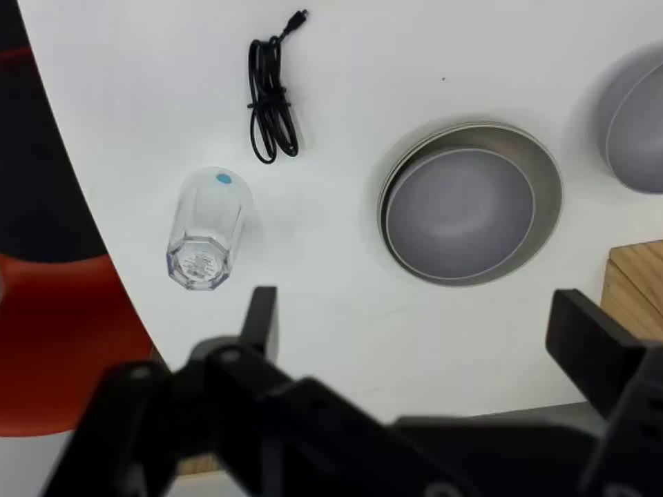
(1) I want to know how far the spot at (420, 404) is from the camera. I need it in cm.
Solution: 90.6 cm
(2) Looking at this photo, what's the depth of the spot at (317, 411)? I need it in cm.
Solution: 9.0 cm
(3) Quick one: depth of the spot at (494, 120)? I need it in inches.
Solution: 24.2 in
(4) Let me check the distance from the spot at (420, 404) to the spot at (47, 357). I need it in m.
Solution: 0.684 m
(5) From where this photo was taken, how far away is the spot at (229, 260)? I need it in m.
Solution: 0.549 m
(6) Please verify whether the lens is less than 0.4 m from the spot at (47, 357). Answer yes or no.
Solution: No
